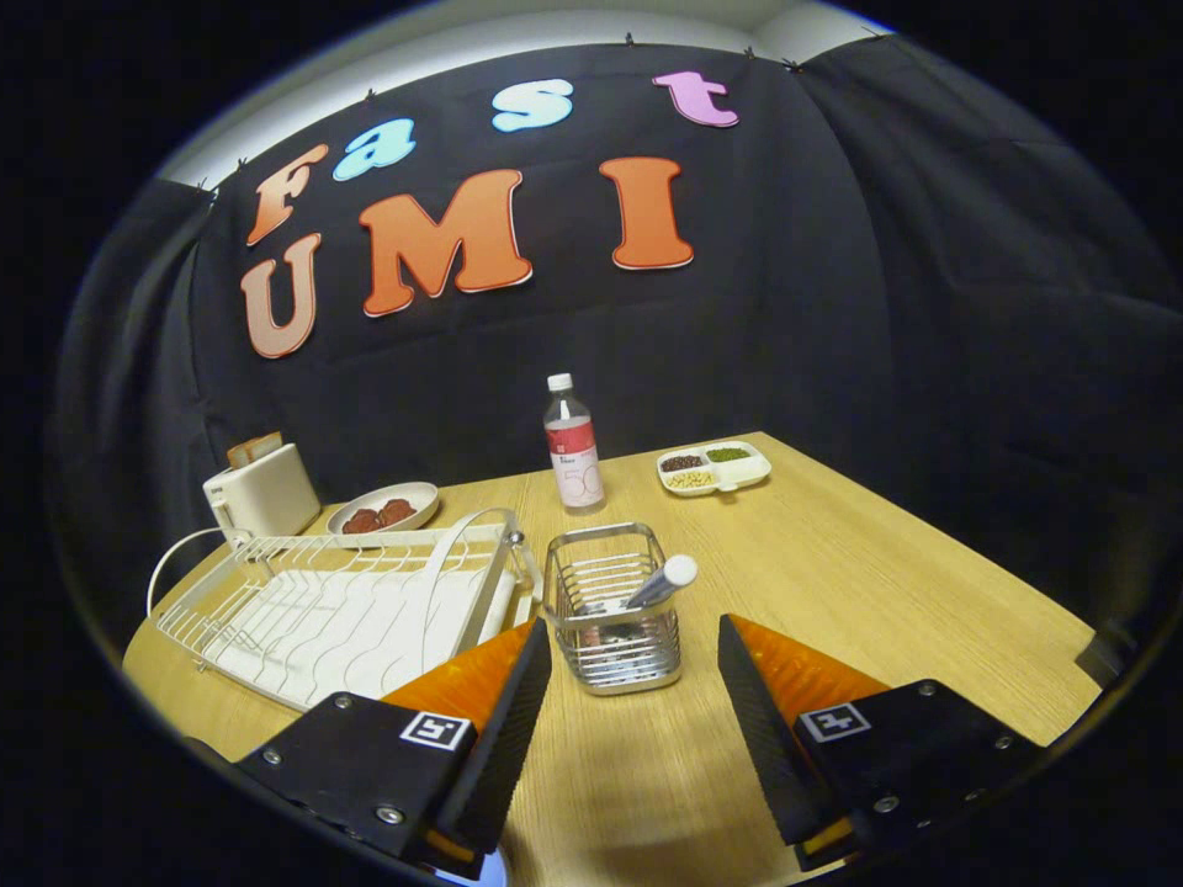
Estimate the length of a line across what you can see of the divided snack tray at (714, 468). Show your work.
Actual span ≈ 15.1 cm
Edges: (659, 475), (769, 461)
Apparent span = √((769 - 659)² + (475 - 461)²) = 111 px
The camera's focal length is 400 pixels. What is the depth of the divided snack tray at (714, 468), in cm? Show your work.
Distance = focal length · actual span / apparent span = 400 · 15.1 / 111 = 54.4 cm
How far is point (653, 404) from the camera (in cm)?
73.8
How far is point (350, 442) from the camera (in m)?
0.688
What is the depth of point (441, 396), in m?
0.684
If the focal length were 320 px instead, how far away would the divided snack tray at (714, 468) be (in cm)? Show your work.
Distance = focal length · actual span / apparent span = 320 · 15.1 / 111 = 43.5 cm
